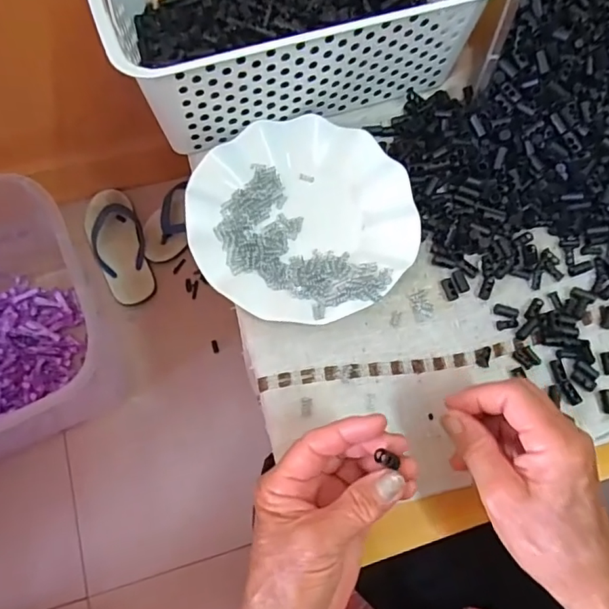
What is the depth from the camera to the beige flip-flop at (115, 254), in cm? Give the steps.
Opposite edges: (101, 190), (139, 304)
Physical size across the line of sight ≈ 22.2 cm
Size in the image = √((139 − 101)² + (304 − 190)²) = 120 px
Focal length ≈ 510 px
Depth = focal length × physical size / size in the image = 510 × 22.2 / 120 = 94.3 cm
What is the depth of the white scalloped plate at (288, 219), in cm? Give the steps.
Opposite edges: (185, 219), (420, 219)
Physical size across the line of sight ≈ 19.6 cm
Size in the image = 420 − 185 = 235 px
Depth = focal length × physical size / size in the image = 510 × 19.6 / 235 = 42.5 cm
